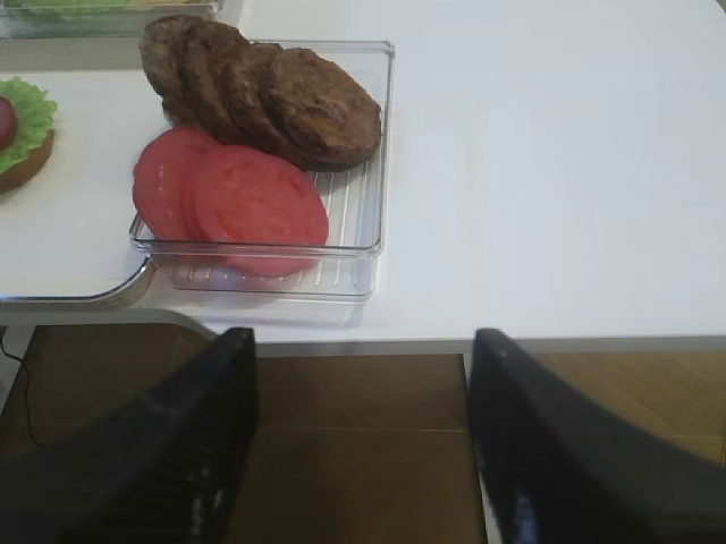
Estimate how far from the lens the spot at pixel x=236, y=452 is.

Measured from the camera, the spot at pixel x=236, y=452 is 10.7 centimeters away.

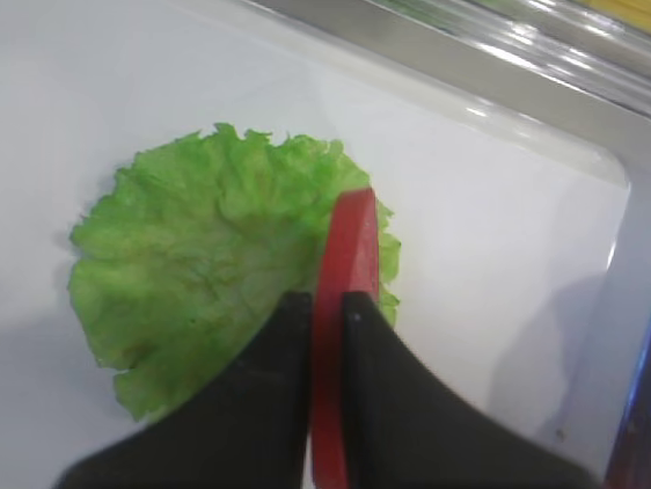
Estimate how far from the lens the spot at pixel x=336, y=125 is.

Measured from the camera, the spot at pixel x=336, y=125 is 23.3 centimeters away.

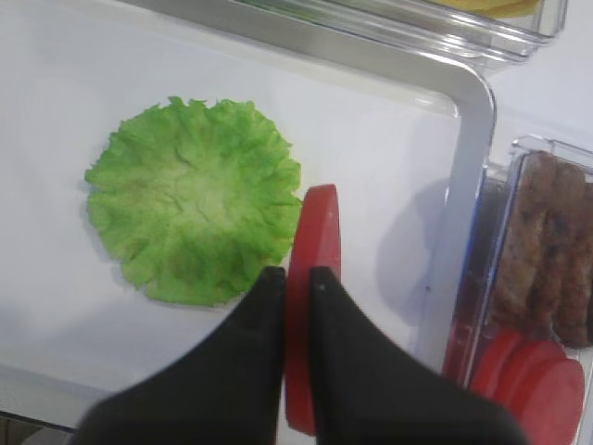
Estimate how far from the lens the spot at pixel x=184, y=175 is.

Measured from the camera, the spot at pixel x=184, y=175 is 25.6 centimeters away.

